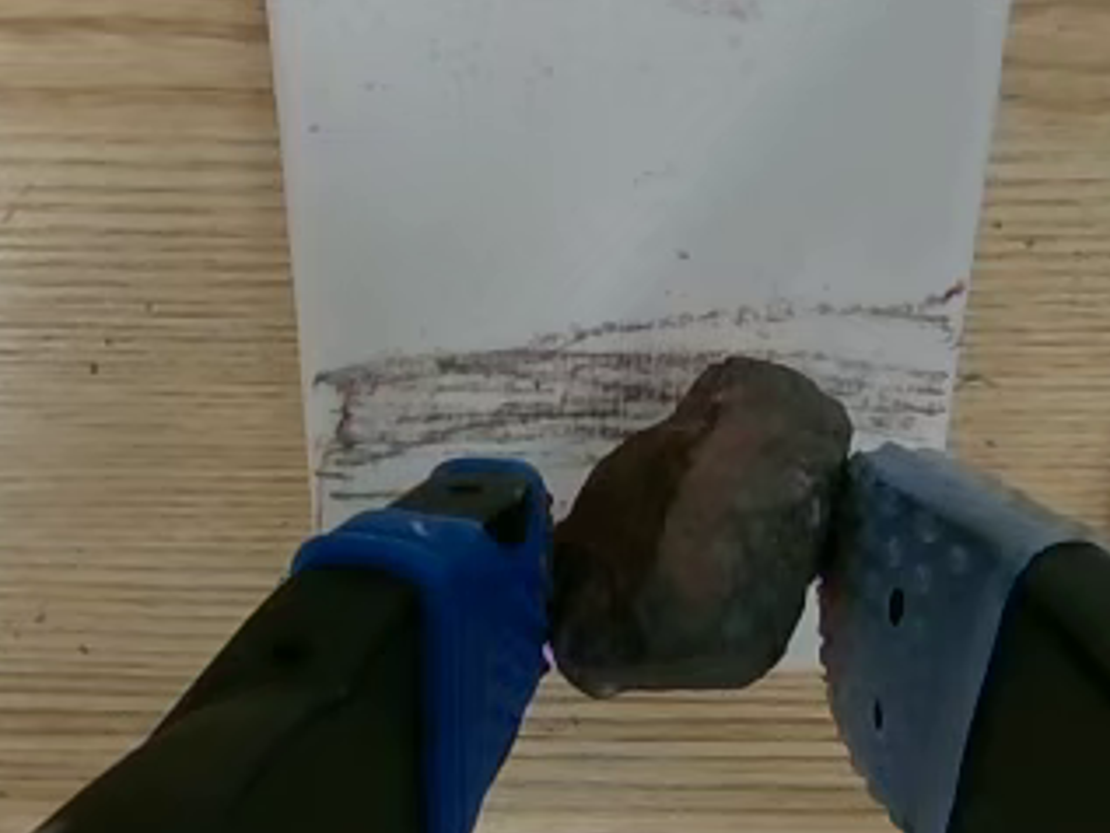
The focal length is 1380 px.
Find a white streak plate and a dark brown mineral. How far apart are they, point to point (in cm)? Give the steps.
White streak plate: pixel (639, 64), depth ≈ 11.6 cm
Dark brown mineral: pixel (702, 530), depth ≈ 12.6 cm
Gap across the image ≈ 4.0 cm
Depth gap = 12.6 − 11.6 = 1.0 cm
Straight-line distance = √(gap across the image² + depth gap²) = √(4.0² + 1.0²) = 4.1 cm
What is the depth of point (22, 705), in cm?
16.3
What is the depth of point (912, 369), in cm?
12.9
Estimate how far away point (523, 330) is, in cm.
12.7
